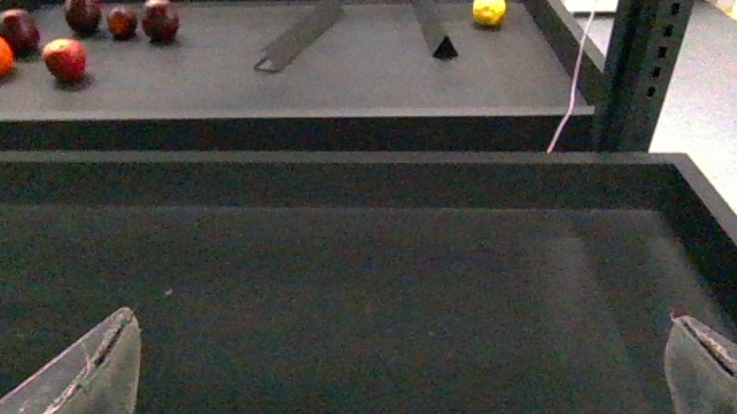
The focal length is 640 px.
Would the left-right distance between the apple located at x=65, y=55 and the lemon start shrinking if the apple rolled toward the left of the picture? No
Which direction, left or right as seen by the camera, moves the lemon horizontally farther from the apple? Right
